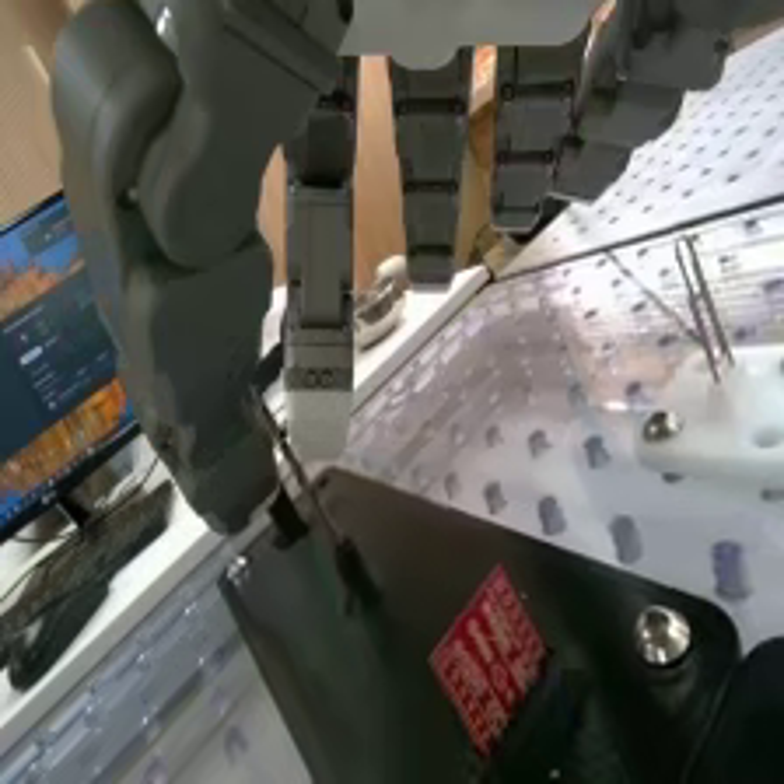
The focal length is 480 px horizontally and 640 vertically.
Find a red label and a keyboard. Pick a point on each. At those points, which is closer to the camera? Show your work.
Red label: pixel (491, 656), depth ≈ 9.0 cm
Keyboard: pixel (43, 635), depth ≈ 49.0 cm
Comparison: 9.0 < 49.0
Answer: red label
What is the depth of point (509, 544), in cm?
13.0
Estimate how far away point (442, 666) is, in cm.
8.7
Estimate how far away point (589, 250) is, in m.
0.306
